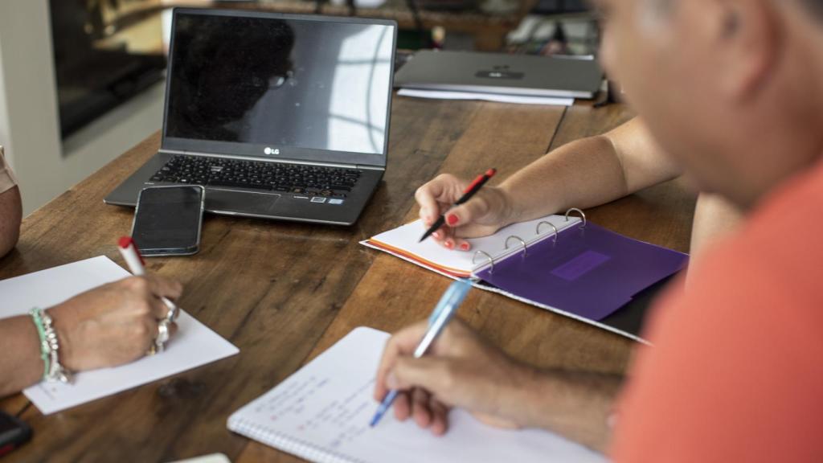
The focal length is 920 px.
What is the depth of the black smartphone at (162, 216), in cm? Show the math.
Opposite edges: (133, 220), (203, 220)
Actual size across the line of sight ≈ 10.0 cm
Apparent size = 203 − 133 = 70 px
Distance from the camera = focal length × actual size / apparent size = 920 × 10.0 / 70 = 131.4 cm
